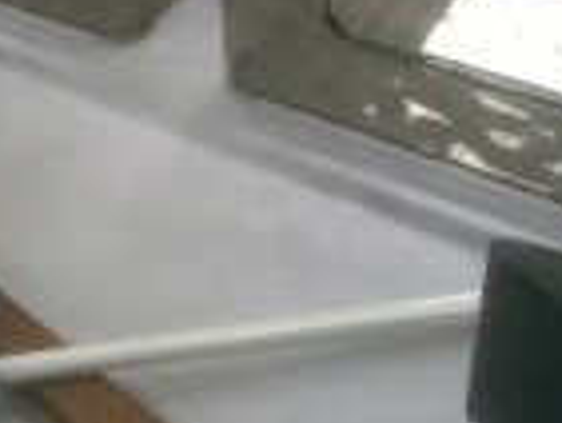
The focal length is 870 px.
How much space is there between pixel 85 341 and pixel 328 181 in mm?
79

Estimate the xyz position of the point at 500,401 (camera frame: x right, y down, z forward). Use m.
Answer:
(0.023, 0.020, 0.098)

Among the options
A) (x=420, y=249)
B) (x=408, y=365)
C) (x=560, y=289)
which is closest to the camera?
(x=560, y=289)

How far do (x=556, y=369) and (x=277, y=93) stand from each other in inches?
6.90

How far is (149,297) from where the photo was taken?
0.214m

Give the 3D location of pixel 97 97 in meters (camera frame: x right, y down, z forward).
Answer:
(-0.056, -0.035, 0.261)

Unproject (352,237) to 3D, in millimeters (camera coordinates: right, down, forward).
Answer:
(17, 7, 229)

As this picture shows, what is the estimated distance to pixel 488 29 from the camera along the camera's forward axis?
0.763ft

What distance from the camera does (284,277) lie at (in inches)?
8.65

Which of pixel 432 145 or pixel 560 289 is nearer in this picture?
pixel 560 289

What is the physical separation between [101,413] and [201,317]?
39 mm

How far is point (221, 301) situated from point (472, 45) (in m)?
0.090

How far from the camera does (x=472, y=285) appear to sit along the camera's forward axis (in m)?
0.220

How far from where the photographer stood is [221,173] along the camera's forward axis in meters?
0.242

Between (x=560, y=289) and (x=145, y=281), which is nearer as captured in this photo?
(x=560, y=289)

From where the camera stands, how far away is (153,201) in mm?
235

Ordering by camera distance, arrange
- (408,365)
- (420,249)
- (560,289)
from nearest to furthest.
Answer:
1. (560,289)
2. (408,365)
3. (420,249)

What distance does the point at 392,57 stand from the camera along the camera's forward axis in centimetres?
22.5

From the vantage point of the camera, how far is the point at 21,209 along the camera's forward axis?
23.2 cm

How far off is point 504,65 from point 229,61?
7.4cm

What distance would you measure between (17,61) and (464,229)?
0.146 meters

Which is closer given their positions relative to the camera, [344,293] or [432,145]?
[344,293]

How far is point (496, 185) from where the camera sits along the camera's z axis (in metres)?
0.240
